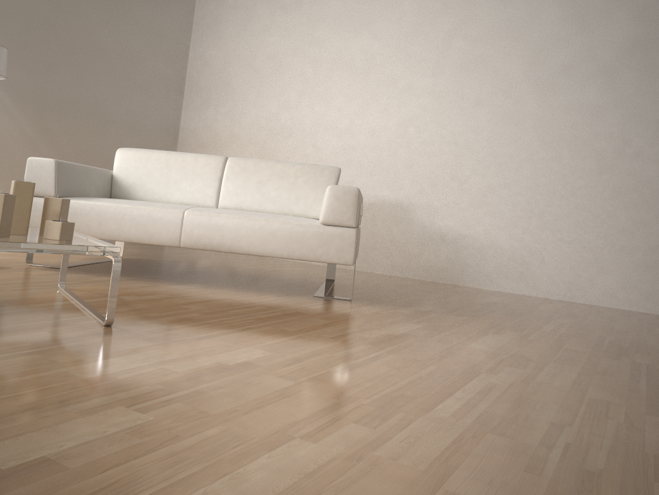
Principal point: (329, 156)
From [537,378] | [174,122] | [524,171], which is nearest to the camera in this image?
[537,378]

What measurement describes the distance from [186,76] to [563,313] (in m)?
4.34

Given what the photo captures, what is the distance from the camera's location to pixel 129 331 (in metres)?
1.76

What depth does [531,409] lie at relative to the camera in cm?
136

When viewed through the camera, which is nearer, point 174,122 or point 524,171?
point 524,171

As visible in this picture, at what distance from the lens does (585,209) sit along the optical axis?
154 inches

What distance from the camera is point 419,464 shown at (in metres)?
0.99

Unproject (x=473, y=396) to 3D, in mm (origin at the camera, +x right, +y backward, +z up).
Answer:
(363, -1420, -603)

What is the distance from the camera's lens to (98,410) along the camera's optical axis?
3.58ft

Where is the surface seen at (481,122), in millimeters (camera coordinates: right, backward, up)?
(1177, -4359, 271)

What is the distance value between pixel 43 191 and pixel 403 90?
2857 millimetres

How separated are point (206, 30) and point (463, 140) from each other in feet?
9.98

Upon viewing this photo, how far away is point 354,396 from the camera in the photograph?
133 centimetres

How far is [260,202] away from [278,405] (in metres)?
2.28

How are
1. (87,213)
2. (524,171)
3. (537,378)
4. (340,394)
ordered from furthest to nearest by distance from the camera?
1. (524,171)
2. (87,213)
3. (537,378)
4. (340,394)

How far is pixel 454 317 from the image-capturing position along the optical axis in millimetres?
2678

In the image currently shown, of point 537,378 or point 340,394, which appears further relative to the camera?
point 537,378

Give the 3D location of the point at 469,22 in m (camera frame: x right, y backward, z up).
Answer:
(1.12, -4.52, 1.08)

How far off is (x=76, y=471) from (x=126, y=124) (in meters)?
4.79

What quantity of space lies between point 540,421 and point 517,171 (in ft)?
10.1

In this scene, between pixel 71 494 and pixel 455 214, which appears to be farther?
pixel 455 214

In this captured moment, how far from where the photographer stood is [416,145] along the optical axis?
15.1 ft

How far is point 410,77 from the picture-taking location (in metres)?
4.71
